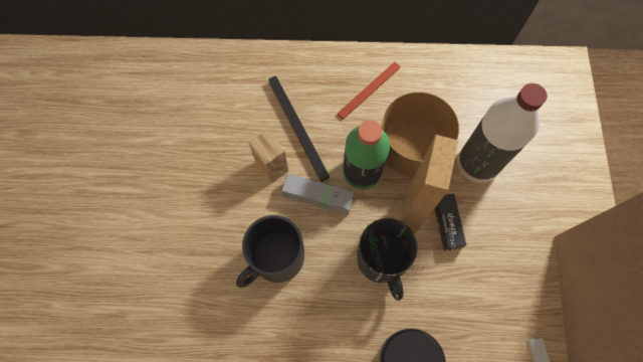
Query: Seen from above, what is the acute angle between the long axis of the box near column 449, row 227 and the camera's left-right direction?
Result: approx. 83°
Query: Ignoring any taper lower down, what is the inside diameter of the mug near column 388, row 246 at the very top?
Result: approx. 7 cm
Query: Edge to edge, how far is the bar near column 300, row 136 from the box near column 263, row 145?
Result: approx. 4 cm
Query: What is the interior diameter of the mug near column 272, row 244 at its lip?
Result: approx. 7 cm
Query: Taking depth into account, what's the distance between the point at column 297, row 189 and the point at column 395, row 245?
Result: approx. 16 cm
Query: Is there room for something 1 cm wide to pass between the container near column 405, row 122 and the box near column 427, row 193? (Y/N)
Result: Y
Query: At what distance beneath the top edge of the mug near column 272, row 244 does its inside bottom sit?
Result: approx. 8 cm
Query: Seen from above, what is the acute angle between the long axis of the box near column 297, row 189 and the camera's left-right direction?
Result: approx. 16°
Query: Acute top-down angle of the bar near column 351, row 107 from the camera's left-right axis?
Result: approx. 45°
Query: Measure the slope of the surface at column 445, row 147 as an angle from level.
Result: approx. 0°
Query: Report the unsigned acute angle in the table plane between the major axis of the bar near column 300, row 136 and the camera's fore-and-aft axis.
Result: approx. 25°
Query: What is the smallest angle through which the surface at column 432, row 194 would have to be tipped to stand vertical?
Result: approx. 0°
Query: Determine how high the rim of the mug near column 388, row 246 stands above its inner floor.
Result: approx. 8 cm
